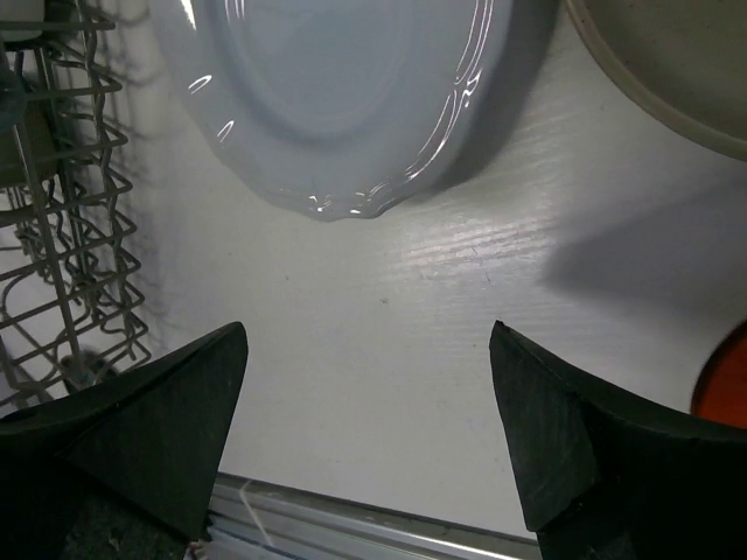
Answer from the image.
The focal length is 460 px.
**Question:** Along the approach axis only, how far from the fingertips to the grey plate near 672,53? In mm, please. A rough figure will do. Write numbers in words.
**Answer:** thirty-four millimetres

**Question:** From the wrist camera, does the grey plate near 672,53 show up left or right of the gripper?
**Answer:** right

